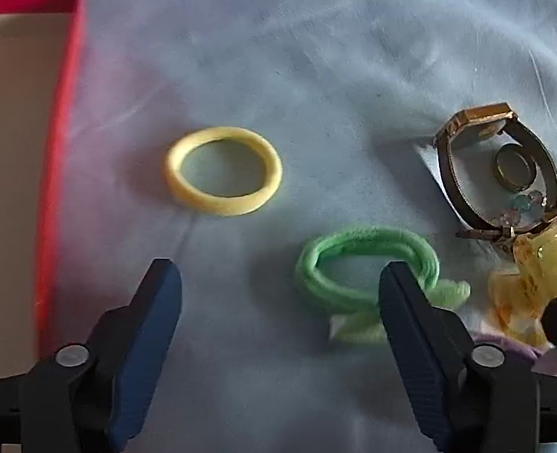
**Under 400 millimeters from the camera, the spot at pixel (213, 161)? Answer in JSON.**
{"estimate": true}

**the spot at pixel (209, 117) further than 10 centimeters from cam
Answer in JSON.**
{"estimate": true}

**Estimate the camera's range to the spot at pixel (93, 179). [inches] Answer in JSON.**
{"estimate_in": 5.8}

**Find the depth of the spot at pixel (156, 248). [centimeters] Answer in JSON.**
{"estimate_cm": 14.0}

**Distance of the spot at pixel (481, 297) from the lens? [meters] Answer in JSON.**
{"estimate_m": 0.153}

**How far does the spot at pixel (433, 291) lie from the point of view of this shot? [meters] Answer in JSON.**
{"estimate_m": 0.132}

